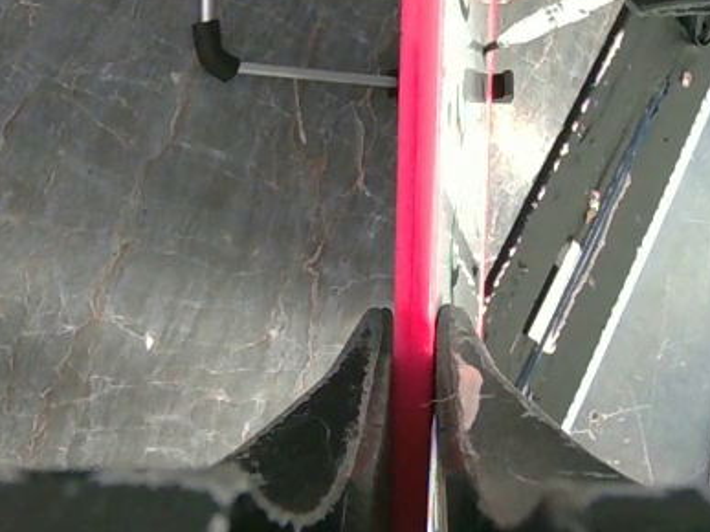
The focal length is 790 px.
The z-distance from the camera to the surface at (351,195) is 0.377 m.
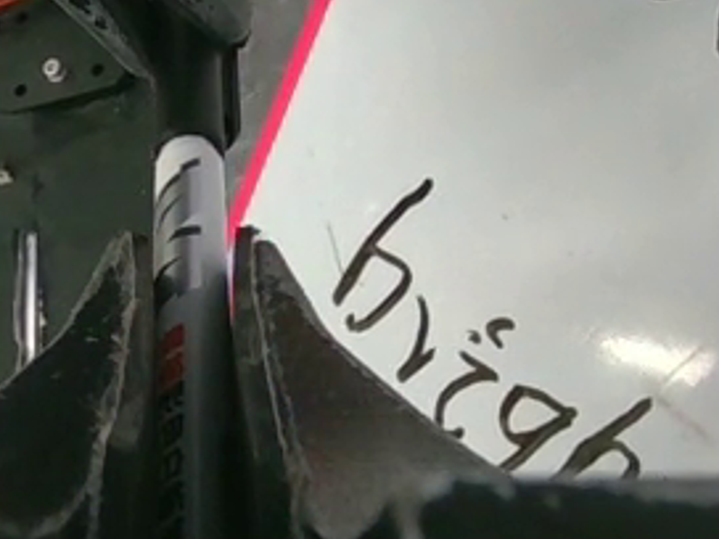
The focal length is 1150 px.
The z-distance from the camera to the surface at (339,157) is 0.349 m.
